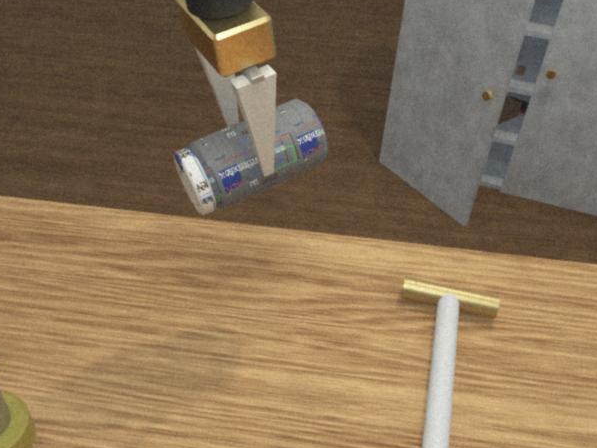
I want to know how far the hammer at pixel [444, 357] is from the camera.

63.9cm

Could you check which is nearer to the camera, the spot at [365, 315] or the jar at pixel [235, 162]?

the jar at pixel [235, 162]

depth from camera for the spot at [7, 384]

61.9cm

How much distance separates the camera from the spot at [375, 92]?

242.6cm

Given 100cm, is the spot at [429, 303] nearer the camera than that? Write 1 for yes and 0 for no.

1

Now find how far the jar at pixel [235, 162] is from the hammer at pixel [444, 357].

30.0cm

Which of the spot at [251, 145] and the spot at [170, 35] is the camera farther from?

the spot at [170, 35]

